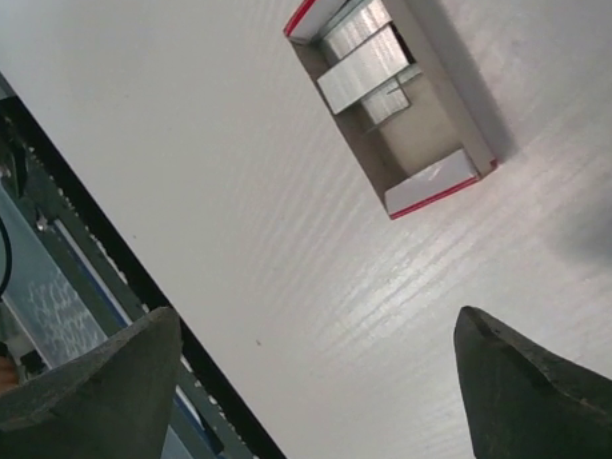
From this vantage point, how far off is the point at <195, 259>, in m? About 0.318 meters.
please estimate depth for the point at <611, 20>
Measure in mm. About 118 millimeters.
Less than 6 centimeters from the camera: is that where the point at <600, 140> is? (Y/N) N.
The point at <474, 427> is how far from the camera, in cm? About 12.9 centimeters.
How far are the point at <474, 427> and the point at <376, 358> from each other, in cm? About 10.4 centimeters.
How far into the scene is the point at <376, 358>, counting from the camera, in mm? About 232 millimeters.
